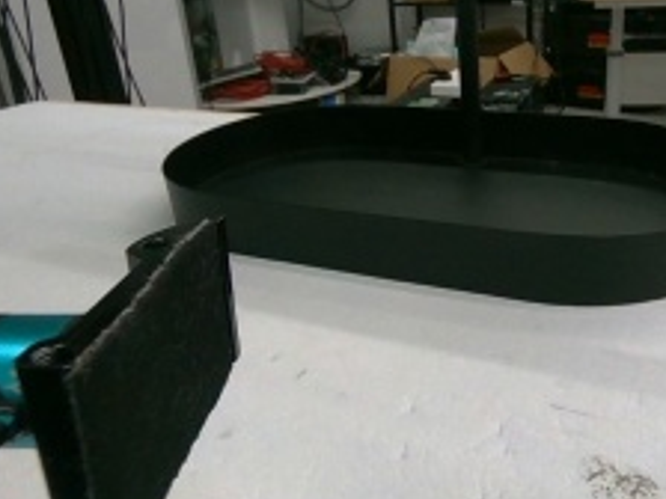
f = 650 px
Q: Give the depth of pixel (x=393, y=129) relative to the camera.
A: Roughly 41.3 cm from the viewpoint.
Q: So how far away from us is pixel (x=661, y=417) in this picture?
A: It's about 18.0 cm away.
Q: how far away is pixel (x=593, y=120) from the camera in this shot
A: Around 35.0 cm.
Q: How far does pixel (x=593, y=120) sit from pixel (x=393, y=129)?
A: ~12.5 cm
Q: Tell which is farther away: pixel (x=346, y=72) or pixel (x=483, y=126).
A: Pixel (x=346, y=72) sits farther back.
